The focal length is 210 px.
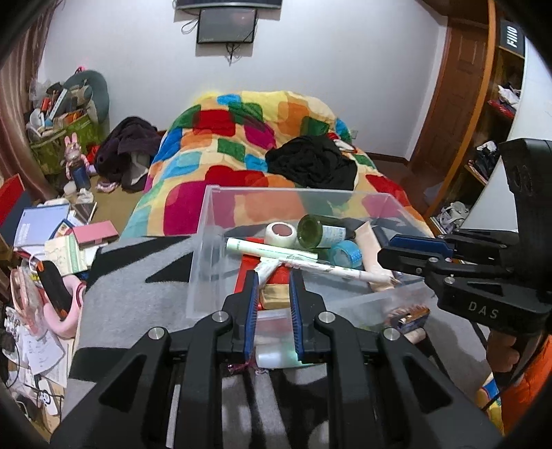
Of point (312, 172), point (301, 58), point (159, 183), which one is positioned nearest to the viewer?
point (159, 183)

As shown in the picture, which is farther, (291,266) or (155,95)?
(155,95)

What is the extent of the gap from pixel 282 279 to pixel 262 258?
37 mm

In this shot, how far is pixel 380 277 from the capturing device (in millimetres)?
221

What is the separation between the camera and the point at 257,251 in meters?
0.236

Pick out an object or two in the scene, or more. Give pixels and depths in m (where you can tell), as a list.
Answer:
- white pen (328, 269): 0.224 m
- blanket (138, 276): 0.197 m
- clear plastic box (297, 193)
- white ointment tube (267, 273): 0.200 m
- patchwork quilt (242, 138): 0.701 m

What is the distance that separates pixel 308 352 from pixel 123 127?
1.056 m

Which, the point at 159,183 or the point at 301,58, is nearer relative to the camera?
the point at 159,183

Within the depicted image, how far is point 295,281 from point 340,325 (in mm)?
38

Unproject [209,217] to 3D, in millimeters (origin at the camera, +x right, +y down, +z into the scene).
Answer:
(-70, -6, 213)

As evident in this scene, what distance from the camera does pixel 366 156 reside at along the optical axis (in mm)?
837

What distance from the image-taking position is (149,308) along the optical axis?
0.558 feet

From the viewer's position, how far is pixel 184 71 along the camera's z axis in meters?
1.147

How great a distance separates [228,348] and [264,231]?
21.8 cm

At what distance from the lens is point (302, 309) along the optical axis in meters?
0.083

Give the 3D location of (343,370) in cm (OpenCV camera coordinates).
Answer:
(2.0, 4.4, 5.0)

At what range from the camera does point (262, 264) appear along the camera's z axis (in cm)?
21.3

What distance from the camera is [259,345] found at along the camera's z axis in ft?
0.511
